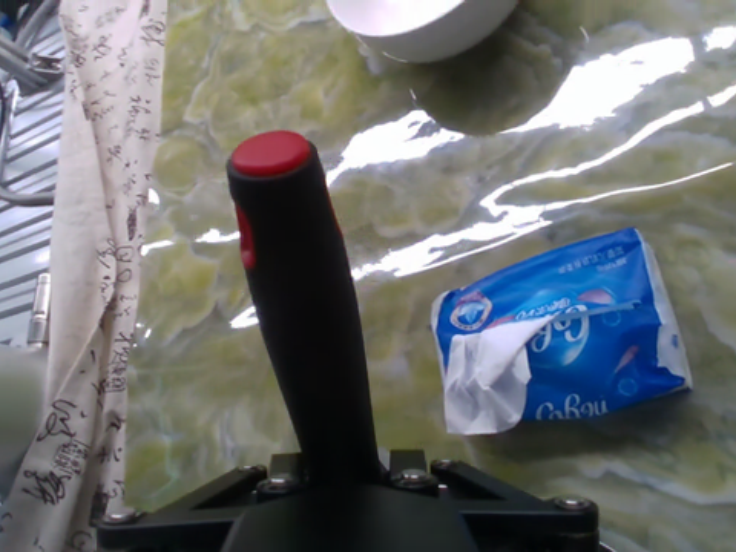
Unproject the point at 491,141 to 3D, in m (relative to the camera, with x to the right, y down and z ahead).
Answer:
(0.097, -0.106, 0.548)

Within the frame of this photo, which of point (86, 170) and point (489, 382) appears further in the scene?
point (86, 170)

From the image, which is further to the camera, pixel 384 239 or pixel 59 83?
pixel 59 83

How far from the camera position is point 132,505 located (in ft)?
2.023

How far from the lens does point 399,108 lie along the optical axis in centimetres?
61.1

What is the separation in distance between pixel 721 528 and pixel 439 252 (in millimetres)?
260

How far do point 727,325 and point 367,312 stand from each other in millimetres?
257

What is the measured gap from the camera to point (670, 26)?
0.499 m

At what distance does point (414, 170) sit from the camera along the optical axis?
1.900 ft

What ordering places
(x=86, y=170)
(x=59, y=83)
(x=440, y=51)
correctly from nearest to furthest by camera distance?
(x=440, y=51), (x=86, y=170), (x=59, y=83)

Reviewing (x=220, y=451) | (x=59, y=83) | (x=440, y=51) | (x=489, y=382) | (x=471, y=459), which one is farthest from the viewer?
(x=59, y=83)

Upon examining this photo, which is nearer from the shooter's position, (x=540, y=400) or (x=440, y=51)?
(x=540, y=400)

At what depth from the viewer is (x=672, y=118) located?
0.477m

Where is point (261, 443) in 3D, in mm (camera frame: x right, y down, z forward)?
(-88, 138, 571)

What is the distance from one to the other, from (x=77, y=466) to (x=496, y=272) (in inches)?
16.94

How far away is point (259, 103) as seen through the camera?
713 millimetres

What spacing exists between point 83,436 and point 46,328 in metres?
0.128

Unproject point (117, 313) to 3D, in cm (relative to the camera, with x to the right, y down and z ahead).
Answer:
(-25.6, 3.8, 70.6)

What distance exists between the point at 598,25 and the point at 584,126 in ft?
0.282

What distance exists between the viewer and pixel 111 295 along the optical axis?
713 millimetres

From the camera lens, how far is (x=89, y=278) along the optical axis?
72.0 cm

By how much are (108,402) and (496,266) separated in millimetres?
395

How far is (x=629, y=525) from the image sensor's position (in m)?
0.411
